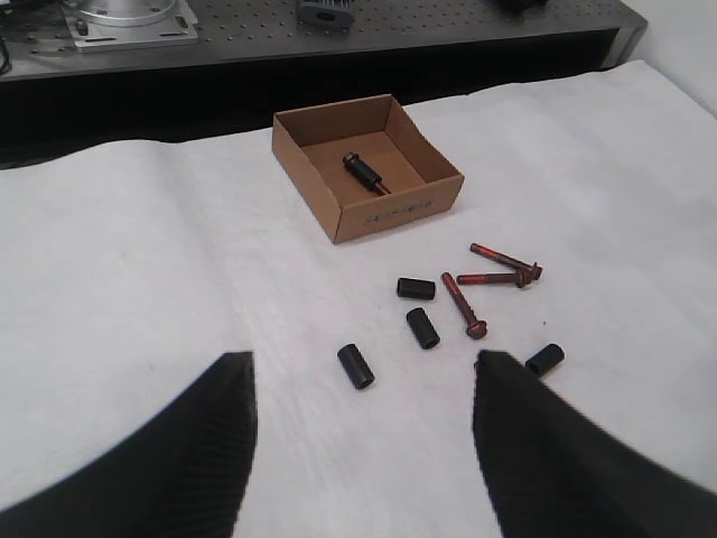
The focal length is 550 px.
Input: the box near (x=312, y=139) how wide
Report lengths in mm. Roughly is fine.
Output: 153 millimetres
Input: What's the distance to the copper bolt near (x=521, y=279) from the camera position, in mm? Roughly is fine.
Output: 531 millimetres
